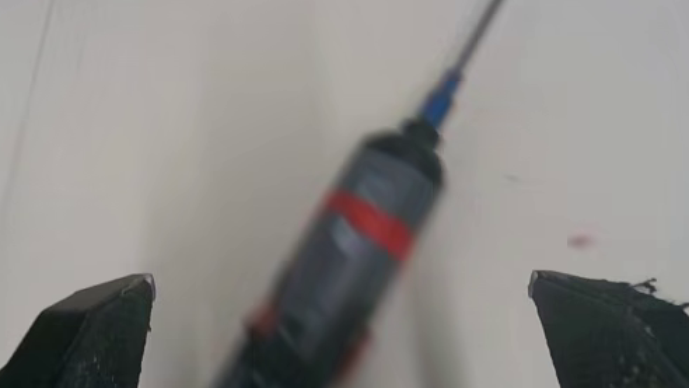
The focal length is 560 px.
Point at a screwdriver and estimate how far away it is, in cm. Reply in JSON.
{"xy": [308, 329], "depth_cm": 15.8}
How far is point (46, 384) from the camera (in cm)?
6.3
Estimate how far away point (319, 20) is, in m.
0.234
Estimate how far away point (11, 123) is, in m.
0.250
